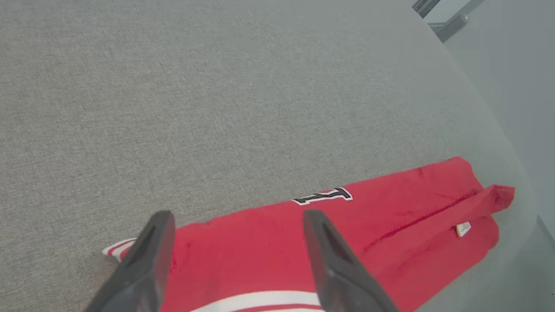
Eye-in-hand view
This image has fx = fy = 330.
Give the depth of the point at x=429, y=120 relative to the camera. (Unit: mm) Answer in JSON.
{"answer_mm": 459}

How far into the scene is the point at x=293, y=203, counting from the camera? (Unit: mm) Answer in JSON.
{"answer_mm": 273}

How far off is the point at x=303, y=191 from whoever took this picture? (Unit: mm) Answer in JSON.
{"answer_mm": 296}

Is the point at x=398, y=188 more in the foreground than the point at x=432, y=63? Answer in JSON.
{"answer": true}

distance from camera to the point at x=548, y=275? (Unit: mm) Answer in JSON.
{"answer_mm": 1213}

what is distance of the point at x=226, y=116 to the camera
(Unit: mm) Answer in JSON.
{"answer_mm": 294}

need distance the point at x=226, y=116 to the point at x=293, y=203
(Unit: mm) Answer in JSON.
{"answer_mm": 97}

